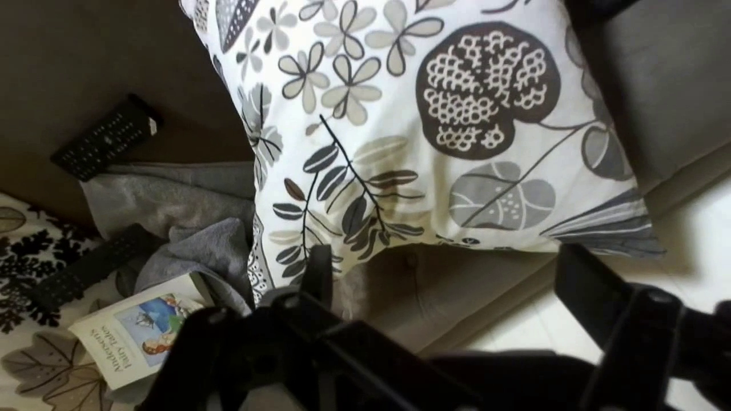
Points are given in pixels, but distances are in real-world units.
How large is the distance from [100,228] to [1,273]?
0.449 feet

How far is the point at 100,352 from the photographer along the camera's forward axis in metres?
0.66

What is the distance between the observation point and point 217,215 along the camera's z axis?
0.69m

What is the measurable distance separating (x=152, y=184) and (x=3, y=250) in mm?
234

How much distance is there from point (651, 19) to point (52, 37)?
67.6 cm

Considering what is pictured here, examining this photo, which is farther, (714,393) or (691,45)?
(691,45)

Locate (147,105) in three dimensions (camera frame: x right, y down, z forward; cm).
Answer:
(-29.5, -13.8, 56.1)

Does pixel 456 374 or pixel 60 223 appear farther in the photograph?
pixel 60 223

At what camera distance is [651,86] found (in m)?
0.45

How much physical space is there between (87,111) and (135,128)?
0.217 feet

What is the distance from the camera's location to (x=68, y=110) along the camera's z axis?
0.56 metres

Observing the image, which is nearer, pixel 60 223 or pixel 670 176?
pixel 670 176

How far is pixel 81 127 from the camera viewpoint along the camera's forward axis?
572mm

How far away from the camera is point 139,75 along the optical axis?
0.54 meters

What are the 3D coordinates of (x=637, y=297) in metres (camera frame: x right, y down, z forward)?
(0.076, 0.025, 0.118)

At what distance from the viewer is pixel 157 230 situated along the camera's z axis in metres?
0.69

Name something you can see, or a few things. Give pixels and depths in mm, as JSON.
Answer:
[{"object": "book", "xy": [143, 330], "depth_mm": 655}, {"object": "grey cloth", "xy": [166, 197], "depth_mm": 657}]

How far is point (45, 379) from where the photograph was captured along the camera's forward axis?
0.63 metres
